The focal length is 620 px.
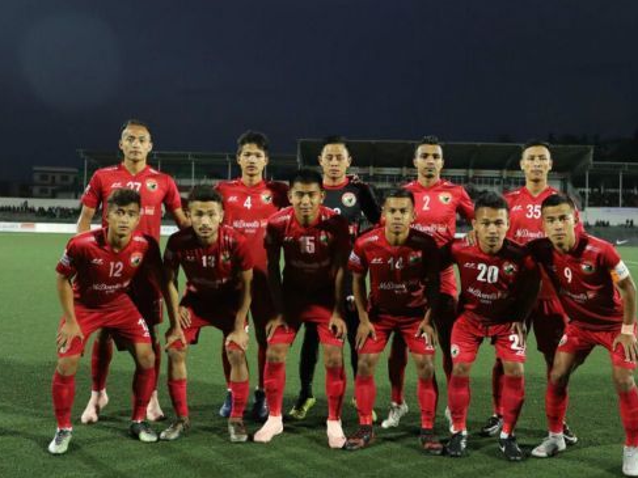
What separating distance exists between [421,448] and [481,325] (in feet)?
3.17

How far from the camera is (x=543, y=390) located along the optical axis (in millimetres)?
5866

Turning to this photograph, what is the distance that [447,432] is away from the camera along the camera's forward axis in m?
4.66

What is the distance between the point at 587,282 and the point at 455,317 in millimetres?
1280

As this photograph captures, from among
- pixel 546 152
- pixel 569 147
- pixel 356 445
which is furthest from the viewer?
pixel 569 147

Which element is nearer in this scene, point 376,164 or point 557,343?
point 557,343

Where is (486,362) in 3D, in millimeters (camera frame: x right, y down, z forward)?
(1978, 1450, 7212)

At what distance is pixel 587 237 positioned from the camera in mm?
4003

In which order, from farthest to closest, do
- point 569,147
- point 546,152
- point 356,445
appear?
1. point 569,147
2. point 546,152
3. point 356,445

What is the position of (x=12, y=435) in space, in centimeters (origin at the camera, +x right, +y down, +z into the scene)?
(-214, 138, 444)

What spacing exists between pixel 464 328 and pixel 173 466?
85.7 inches

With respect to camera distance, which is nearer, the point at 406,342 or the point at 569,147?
the point at 406,342

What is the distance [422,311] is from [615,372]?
1.39 meters

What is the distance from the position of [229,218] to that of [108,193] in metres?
1.05

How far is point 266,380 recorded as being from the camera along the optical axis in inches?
186

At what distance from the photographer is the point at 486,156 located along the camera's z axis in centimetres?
4046

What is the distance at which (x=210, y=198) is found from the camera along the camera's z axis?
4.60m

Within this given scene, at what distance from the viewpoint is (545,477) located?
3678 millimetres

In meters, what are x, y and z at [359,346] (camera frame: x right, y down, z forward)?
(0.30, 0.79, 4.52)

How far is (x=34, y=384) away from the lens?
19.2ft

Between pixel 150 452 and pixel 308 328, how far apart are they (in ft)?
5.47

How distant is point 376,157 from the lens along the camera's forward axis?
135 ft

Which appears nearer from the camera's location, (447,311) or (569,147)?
(447,311)
